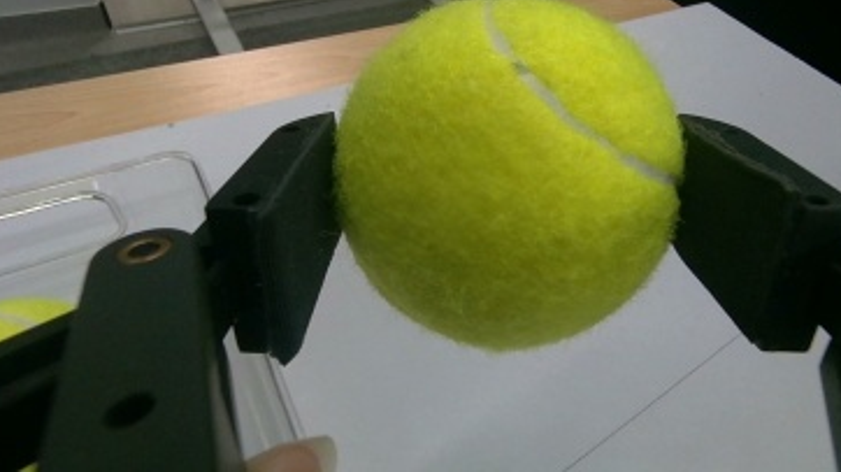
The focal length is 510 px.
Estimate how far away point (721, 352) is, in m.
0.282
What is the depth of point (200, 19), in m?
1.628
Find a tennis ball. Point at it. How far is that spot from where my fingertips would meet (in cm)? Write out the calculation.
Where the fingertips would meet: at (493, 171), depth: about 10.8 cm
Tennis ball: at (509, 152), depth: about 8.1 cm
Ahead = object depth - fingertip depth = 8.1 - 10.8 = -2.7 cm
Right of the fingertips: about 0.1 cm
Down from the fingertips: about -0.2 cm
Total distance = sqrt(ahead^2 + right^2 + down^2) = sqrt((-2.7)^2 + 0.1^2 + (-0.2)^2) = 2.7 cm
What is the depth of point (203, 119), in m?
0.342
